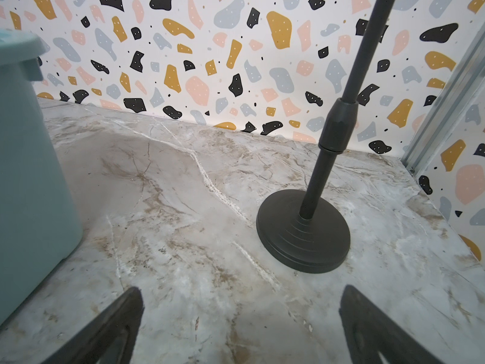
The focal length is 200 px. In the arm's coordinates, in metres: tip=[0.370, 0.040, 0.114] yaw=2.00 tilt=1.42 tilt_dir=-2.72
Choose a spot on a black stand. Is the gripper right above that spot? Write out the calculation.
Black stand: pixel (305, 238)
Spot straight below the gripper: below the picture
Error right in the picture ~ 0.076 m
Error up in the picture ~ 0.103 m
Picture right, in the arm's axes = (cos(yaw), sin(yaw)) = (cos(2.00), sin(2.00)) = (-0.416, 0.909)
Picture up, in the arm's axes = (-sin(yaw), cos(yaw)) = (-0.909, -0.416)
Move = error right * picture right + error up * picture up = 0.076 * (-0.416, 0.909) + 0.103 * (-0.909, -0.416) = (-0.125, 0.026) m
Goal = tip + move = (0.370, 0.040) + (-0.125, 0.026) = (0.245, 0.066) m
Length of the move = sqrt((-0.125)**2 + 0.026**2) = 0.128 m
Lined up (within 0.02 m)? 0.128 >= 0.02, so no
